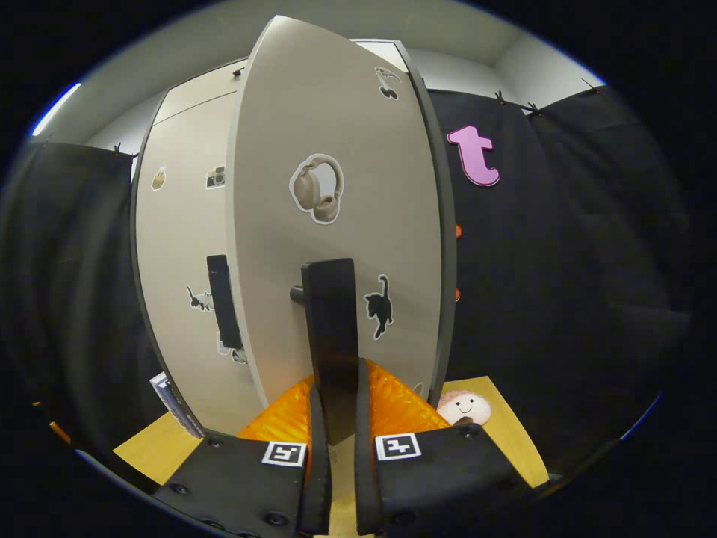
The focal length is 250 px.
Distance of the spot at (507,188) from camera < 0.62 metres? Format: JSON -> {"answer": true}
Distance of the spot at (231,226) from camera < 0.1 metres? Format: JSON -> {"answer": true}
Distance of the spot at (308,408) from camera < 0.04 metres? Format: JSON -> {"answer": false}
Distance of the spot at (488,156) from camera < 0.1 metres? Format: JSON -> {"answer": false}
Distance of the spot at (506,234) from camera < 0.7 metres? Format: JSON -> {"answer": true}
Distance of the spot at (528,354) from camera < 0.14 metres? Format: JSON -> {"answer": false}
